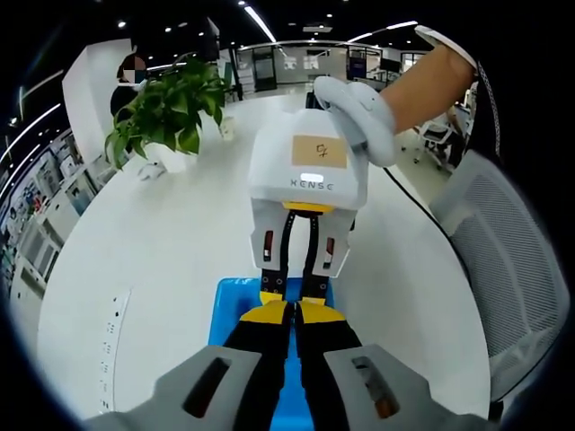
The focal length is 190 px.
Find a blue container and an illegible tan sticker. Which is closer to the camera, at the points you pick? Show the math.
Blue container: at (238, 294), depth ≈ 20.9 cm
Illegible tan sticker: at (310, 150), depth ≈ 8.4 cm
Comparison: 8.4 < 20.9
Closer to the camera: illegible tan sticker
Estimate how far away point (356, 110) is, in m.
0.083
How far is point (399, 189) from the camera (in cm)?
36.7
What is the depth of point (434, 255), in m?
0.242
